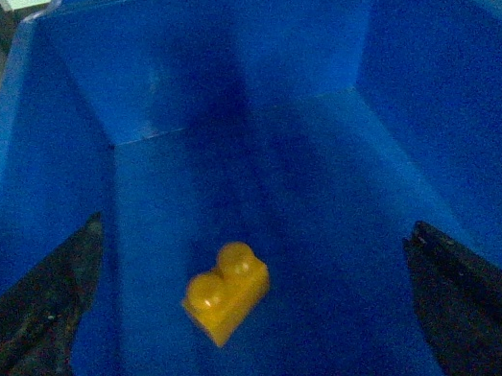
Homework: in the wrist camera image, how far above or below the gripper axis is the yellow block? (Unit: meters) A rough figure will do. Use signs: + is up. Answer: -0.15
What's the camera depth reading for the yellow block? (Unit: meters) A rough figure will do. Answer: 0.27
